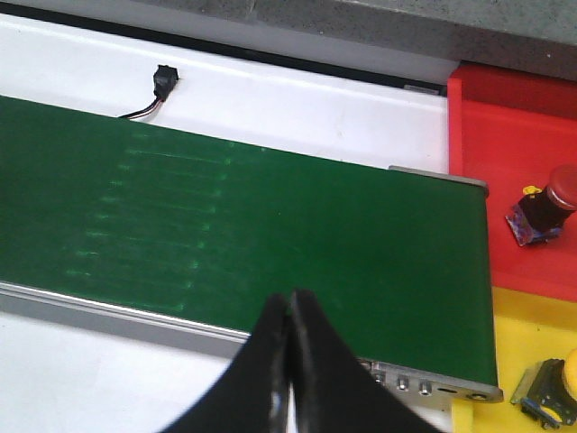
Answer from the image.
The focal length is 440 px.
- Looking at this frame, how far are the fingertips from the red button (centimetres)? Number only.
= 31.7
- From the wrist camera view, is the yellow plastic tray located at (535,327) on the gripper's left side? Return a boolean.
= false
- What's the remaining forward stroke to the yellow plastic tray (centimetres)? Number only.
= 20.6
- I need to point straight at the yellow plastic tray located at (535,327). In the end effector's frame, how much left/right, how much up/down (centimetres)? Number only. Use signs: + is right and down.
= 19.6, 14.6
